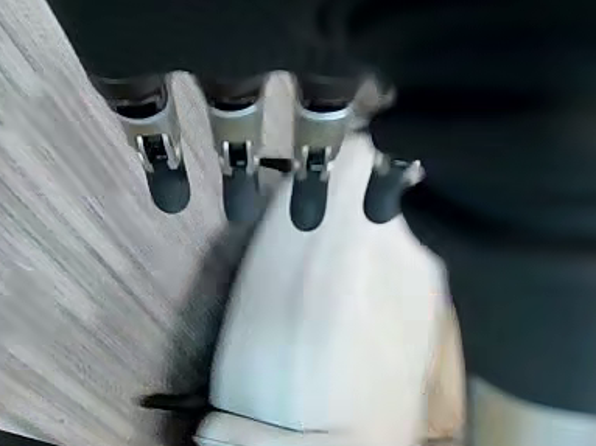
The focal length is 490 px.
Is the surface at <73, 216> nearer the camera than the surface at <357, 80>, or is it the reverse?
the surface at <357, 80>
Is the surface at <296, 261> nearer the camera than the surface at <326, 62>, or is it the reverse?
the surface at <326, 62>
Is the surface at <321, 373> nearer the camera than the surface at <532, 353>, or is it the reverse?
the surface at <532, 353>
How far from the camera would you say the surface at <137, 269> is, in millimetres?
804 millimeters
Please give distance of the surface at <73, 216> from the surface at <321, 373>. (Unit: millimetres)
425 millimeters
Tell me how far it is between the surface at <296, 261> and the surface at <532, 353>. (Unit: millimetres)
747 millimeters
